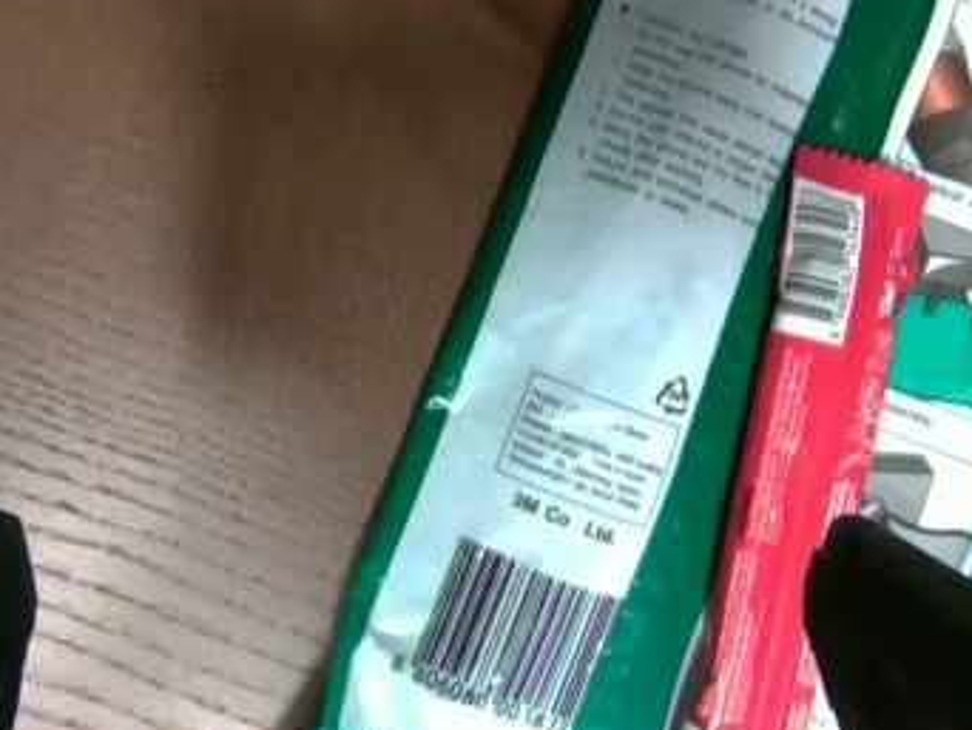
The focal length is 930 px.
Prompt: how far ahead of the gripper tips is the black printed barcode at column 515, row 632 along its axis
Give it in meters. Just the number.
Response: 0.065

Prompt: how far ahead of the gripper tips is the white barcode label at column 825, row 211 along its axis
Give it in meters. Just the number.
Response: 0.107

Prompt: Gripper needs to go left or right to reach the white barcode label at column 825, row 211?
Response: right

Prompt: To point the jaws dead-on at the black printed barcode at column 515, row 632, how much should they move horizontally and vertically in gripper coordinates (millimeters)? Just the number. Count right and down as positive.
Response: [22, 85]

